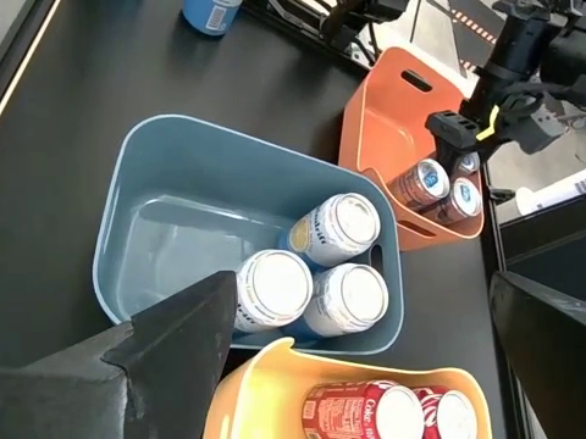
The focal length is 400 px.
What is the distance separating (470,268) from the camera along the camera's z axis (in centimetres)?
65.3

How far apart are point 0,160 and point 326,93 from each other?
43.8cm

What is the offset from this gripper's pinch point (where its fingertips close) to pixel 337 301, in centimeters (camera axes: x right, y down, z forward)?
(2.1, 5.5, 24.5)

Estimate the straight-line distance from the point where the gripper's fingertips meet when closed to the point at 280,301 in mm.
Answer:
223

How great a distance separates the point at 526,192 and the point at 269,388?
8.843 ft

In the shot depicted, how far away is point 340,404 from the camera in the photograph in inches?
14.33

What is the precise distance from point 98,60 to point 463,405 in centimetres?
53.6

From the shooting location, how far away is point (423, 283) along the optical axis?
58.4 cm

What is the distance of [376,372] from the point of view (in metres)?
0.40

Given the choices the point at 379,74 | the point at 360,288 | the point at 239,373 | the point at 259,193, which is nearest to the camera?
the point at 239,373

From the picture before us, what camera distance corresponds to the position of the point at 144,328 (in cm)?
7.3

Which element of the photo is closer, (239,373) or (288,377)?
(239,373)

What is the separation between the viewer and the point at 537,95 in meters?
0.42

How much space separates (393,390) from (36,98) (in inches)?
17.58

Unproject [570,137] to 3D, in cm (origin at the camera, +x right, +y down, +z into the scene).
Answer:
(258.2, -76.8, 344.0)

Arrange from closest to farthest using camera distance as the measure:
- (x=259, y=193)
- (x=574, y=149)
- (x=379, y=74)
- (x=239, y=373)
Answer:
(x=239, y=373), (x=259, y=193), (x=379, y=74), (x=574, y=149)

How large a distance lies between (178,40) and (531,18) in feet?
1.38

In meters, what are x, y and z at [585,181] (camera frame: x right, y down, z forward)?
(1.718, -0.227, 2.166)

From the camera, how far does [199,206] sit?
0.45m

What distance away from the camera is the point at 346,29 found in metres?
0.63

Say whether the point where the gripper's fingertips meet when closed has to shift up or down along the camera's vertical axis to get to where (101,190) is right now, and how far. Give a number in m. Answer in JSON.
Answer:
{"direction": "up", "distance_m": 0.048}

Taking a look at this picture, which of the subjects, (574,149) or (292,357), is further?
(574,149)

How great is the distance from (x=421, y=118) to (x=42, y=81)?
0.53 metres

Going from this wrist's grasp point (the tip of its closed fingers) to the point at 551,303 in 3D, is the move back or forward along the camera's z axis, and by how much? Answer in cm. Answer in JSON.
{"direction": "back", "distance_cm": 3.0}

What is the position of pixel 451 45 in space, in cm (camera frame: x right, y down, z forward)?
(119.2, -131.1, 287.5)

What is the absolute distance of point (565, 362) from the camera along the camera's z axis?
2.83 inches
